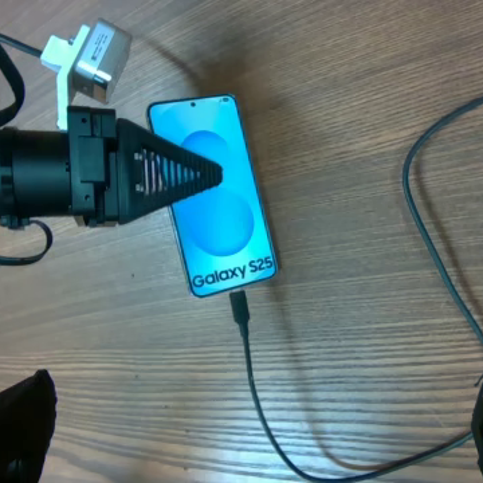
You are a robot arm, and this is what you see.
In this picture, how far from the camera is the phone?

Estimated at 33.6 cm.

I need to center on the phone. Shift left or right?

The answer is left.

